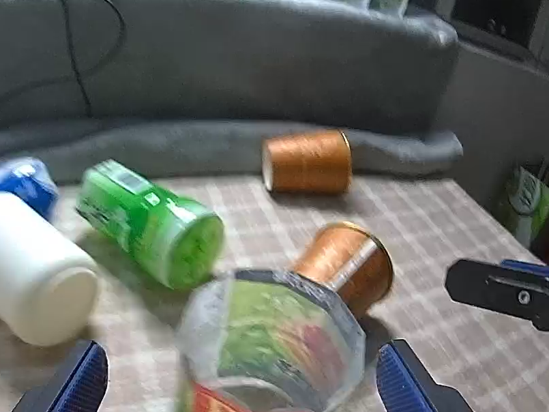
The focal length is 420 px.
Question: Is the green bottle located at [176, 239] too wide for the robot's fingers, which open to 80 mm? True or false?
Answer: false

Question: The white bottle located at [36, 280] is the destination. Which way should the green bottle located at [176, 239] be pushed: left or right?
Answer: left

